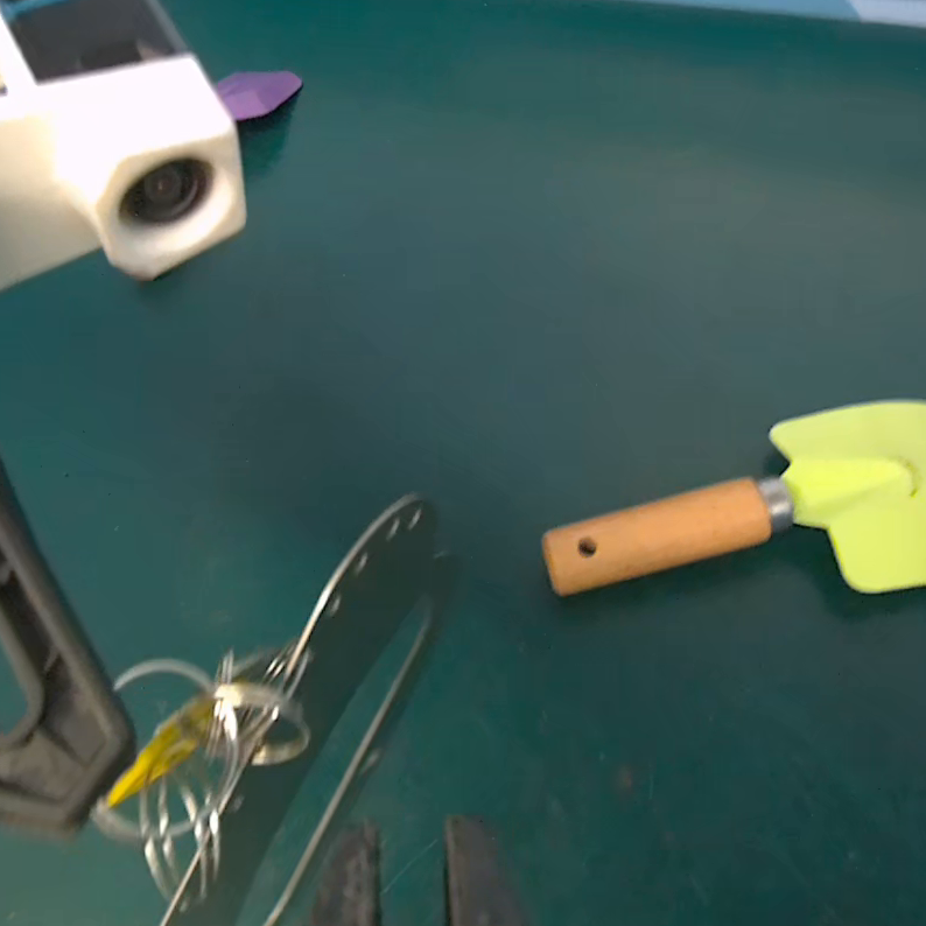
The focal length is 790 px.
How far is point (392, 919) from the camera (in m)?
0.249
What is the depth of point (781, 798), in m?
0.245
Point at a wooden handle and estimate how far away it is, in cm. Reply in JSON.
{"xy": [687, 528], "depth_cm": 28.2}
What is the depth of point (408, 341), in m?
0.393
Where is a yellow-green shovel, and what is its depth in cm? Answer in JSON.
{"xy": [904, 470], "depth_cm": 28.3}
